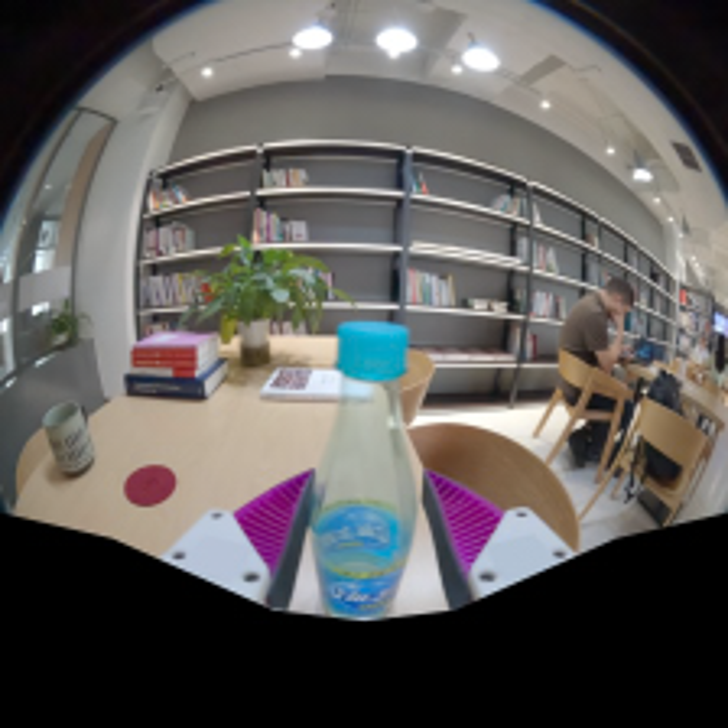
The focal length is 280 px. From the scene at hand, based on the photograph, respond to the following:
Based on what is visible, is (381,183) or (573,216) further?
(573,216)

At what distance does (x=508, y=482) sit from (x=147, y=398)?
2.574 feet

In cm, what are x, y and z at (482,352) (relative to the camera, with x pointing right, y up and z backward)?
(100.9, 9.1, -229.9)

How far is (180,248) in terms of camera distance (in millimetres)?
1756

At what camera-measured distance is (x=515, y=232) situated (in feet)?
6.849

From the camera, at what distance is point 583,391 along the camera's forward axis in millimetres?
1191

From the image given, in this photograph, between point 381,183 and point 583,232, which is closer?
point 381,183

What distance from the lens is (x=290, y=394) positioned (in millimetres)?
577

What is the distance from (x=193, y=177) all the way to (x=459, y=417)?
3.061 metres

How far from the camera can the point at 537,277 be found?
87.94 inches

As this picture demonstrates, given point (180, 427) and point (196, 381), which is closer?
point (180, 427)

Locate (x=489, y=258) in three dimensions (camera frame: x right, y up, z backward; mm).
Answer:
(959, 810, -1945)

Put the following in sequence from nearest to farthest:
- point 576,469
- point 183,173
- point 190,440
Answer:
point 190,440, point 576,469, point 183,173

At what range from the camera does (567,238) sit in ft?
6.209

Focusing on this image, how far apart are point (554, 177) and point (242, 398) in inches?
133.56

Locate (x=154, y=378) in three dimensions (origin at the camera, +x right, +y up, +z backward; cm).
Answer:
(-48.3, -3.6, -51.7)

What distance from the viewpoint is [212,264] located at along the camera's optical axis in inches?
78.27

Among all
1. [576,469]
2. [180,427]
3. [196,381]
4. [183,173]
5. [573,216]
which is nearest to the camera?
[180,427]

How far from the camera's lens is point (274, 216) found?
1762mm

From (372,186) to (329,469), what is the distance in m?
2.318

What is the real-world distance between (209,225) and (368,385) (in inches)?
96.55

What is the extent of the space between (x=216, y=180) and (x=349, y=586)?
2.644 m

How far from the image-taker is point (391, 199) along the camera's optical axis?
188.4 cm
